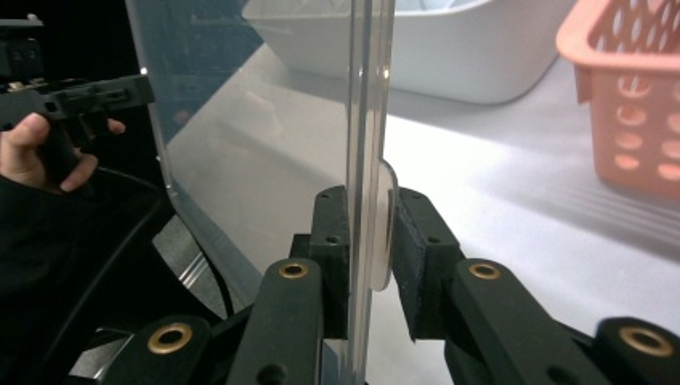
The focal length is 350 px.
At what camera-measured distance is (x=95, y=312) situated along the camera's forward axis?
13.65 inches

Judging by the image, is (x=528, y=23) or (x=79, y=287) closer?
(x=528, y=23)

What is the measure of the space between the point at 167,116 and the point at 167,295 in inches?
9.39

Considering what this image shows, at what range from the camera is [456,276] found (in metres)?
0.070

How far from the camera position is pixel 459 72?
0.218m

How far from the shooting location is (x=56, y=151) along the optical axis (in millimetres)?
309

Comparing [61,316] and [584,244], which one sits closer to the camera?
[584,244]

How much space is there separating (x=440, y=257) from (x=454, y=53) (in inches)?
6.61

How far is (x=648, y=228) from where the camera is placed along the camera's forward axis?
151 millimetres

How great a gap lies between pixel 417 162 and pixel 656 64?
0.457 ft

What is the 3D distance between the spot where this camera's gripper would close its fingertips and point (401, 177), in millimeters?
130

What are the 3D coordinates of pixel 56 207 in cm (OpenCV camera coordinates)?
(-25.9, 1.3, 31.7)

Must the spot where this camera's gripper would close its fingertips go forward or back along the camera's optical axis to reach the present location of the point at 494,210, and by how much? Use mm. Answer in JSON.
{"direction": "forward", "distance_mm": 77}

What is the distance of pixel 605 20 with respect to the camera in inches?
5.07

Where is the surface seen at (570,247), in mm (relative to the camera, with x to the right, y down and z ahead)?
(109, 25, 162)

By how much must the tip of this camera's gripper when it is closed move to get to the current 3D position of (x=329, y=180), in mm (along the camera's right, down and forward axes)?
(-13, -14, 55)

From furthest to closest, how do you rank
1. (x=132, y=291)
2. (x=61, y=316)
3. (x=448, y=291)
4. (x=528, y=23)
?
(x=132, y=291), (x=61, y=316), (x=528, y=23), (x=448, y=291)

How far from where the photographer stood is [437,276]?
0.254 ft

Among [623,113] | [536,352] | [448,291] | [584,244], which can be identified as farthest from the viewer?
[584,244]

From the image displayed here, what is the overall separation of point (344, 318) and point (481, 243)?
128 mm

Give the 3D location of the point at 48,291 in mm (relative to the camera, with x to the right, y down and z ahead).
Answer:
(-273, 92, 325)

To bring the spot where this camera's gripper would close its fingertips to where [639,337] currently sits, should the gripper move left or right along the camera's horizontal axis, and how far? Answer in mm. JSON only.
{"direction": "right", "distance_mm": 38}

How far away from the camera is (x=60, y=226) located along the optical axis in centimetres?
32.4

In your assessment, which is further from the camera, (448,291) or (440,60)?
(440,60)

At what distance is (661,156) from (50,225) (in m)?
0.434

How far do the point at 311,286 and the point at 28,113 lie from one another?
331 mm

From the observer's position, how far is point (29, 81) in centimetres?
30.6
